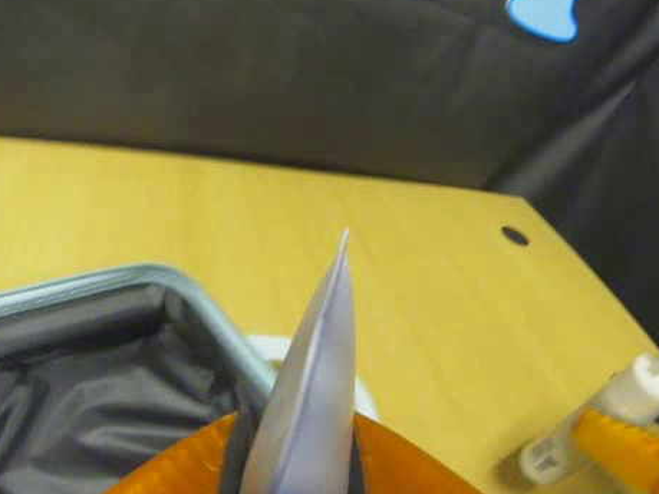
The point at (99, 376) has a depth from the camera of 28.7 cm.
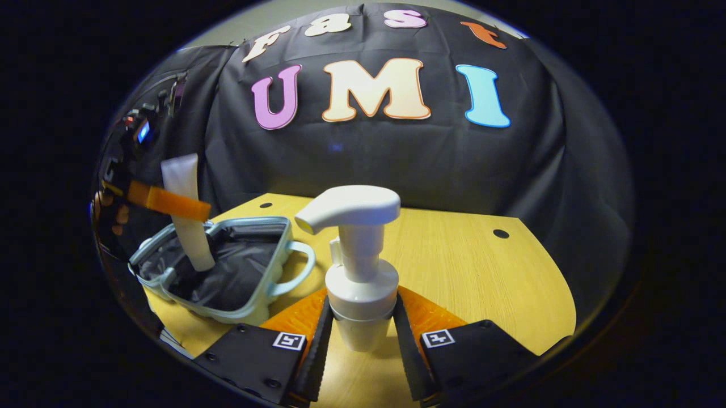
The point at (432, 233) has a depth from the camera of 47.0 cm.
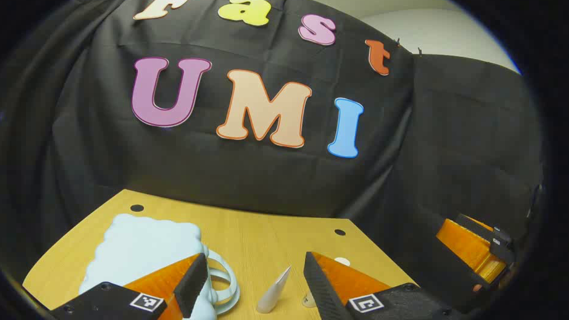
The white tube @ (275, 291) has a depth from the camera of 25.3 cm.
